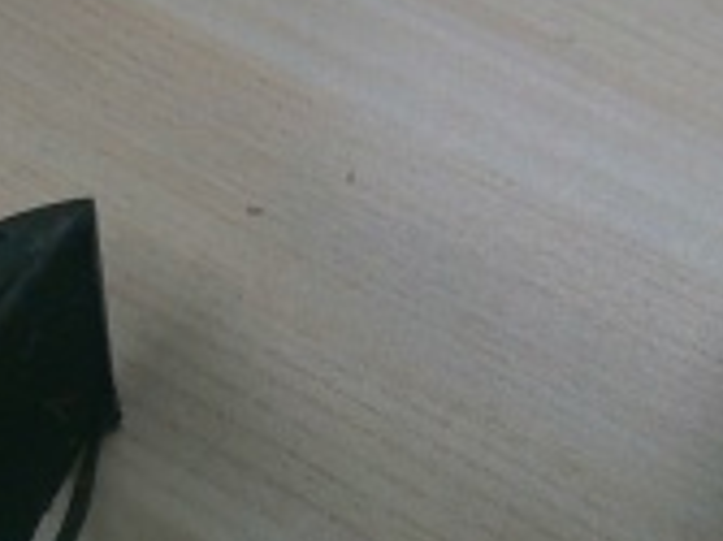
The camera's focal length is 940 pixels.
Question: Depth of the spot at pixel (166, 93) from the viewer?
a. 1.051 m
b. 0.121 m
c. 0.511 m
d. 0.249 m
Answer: b.

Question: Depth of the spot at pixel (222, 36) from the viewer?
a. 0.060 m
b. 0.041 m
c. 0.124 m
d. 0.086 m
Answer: c.

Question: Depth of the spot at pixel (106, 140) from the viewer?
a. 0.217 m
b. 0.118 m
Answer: b.

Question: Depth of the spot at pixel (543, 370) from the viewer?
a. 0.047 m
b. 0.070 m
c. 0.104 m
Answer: c.

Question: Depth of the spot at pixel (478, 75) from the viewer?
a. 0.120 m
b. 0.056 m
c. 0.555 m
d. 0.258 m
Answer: a.

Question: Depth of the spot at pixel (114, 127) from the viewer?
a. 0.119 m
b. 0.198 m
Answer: a.

